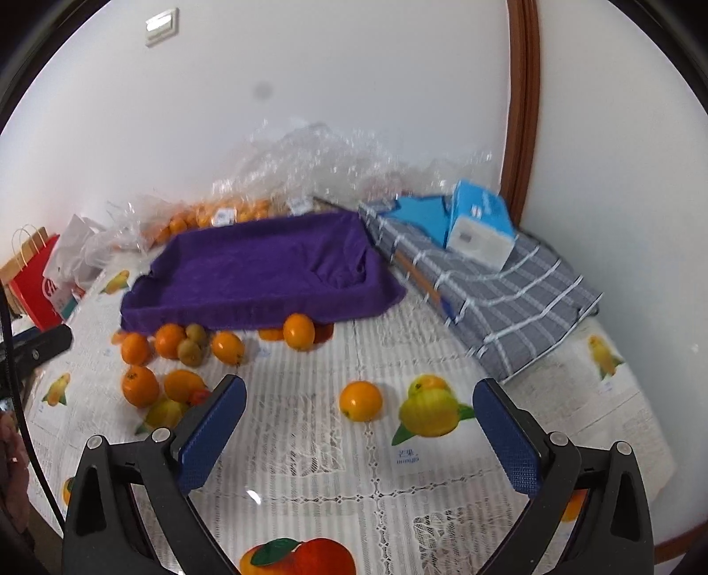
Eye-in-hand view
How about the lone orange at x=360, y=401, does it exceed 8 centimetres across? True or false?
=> False
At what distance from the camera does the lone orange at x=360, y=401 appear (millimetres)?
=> Estimated at 198 millimetres.
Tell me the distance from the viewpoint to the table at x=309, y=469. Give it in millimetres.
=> The depth is 175 millimetres.
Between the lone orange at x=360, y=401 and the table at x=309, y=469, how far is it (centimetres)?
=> They're about 6.7 centimetres apart.
